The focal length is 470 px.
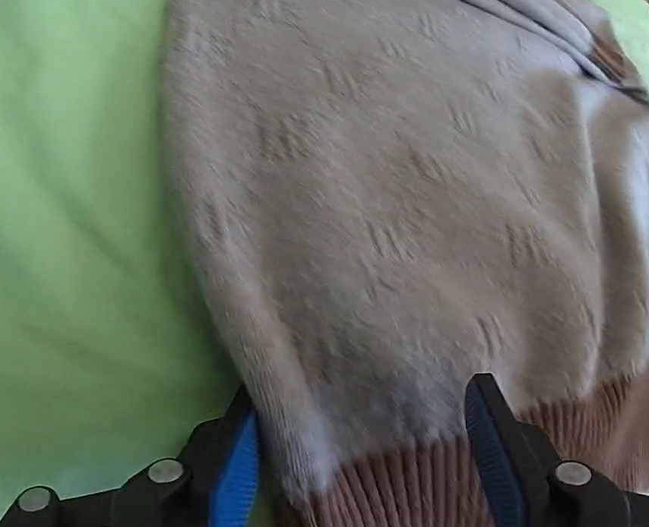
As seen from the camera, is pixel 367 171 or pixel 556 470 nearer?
pixel 556 470

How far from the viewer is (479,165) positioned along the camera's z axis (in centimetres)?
19.5

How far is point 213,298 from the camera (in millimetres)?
117

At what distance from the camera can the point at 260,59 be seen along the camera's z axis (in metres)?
0.16

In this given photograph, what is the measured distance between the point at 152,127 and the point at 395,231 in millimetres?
86

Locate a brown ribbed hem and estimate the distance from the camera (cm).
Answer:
(406, 519), 11.9 cm

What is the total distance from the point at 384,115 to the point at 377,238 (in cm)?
6.2

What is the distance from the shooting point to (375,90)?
0.611 ft

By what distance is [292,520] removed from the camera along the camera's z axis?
10.7cm

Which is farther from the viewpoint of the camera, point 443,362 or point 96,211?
point 443,362

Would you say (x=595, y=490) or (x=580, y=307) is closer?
(x=595, y=490)

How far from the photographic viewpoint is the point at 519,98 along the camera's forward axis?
255 millimetres

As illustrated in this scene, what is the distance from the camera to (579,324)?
0.17 meters

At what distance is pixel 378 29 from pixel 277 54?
73mm

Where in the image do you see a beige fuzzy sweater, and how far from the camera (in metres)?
[406,147], 0.177 metres

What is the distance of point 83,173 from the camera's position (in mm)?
120

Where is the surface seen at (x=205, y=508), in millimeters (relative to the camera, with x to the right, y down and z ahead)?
(-21, 42, 72)

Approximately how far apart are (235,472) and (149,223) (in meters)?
0.07

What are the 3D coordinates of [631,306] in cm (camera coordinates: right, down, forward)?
(15.1, 2.2, 19.6)
